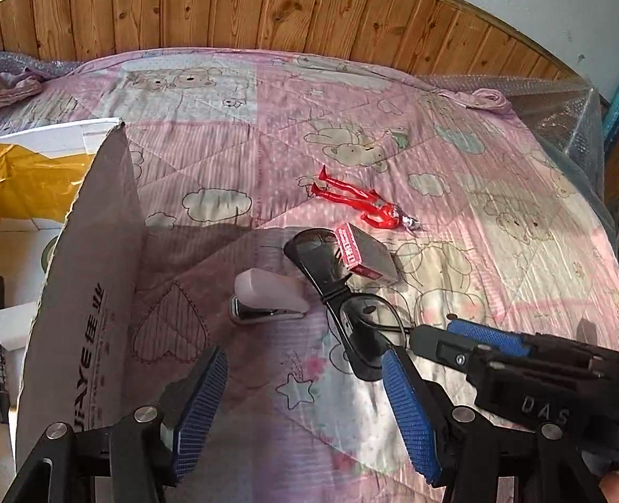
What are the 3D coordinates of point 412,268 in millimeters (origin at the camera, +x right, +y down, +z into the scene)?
(103, 16, 308)

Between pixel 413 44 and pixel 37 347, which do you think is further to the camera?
pixel 413 44

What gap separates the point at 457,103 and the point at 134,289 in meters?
0.71

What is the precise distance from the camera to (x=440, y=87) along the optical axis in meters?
0.62

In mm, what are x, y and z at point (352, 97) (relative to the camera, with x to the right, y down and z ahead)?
(73, -260, 497)

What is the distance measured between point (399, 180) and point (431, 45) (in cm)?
40.2

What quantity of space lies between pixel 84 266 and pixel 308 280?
0.18 meters

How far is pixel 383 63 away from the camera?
57.3 cm

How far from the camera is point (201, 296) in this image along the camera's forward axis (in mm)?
245

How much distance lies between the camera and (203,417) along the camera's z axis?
0.09 metres

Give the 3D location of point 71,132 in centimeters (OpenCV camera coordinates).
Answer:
(-16.7, -8.7, 17.0)

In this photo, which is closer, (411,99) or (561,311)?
(561,311)

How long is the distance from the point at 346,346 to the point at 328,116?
0.34m

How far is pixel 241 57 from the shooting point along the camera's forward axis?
1.638 feet

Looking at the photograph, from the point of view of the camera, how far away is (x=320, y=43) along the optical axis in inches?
20.71

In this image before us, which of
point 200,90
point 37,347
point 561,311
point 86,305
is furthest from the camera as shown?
point 200,90

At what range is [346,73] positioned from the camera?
1.817ft

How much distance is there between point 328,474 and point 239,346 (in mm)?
116

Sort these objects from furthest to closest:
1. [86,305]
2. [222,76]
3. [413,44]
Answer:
[413,44] → [222,76] → [86,305]

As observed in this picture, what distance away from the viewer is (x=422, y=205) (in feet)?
1.21

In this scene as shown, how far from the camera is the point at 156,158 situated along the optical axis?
1.069ft

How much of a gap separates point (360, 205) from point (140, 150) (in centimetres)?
26.2

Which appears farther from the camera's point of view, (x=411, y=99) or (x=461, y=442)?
(x=411, y=99)
